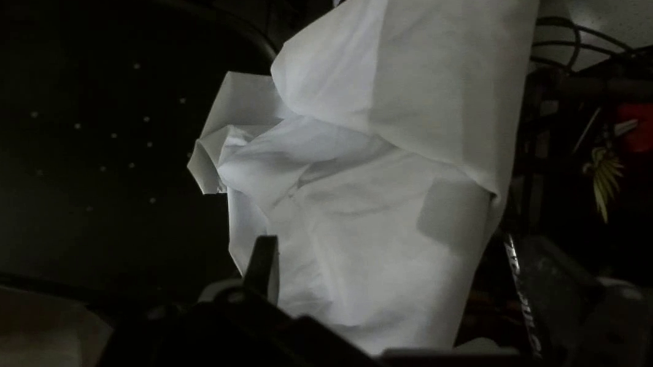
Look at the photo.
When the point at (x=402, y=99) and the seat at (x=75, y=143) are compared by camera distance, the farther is the seat at (x=75, y=143).
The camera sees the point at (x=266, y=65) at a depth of 22.5 inches.
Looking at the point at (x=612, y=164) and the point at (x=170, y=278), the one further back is the point at (x=612, y=164).
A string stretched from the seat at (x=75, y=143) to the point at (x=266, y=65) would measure 9.7 inches.
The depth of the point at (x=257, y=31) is 22.9 inches.
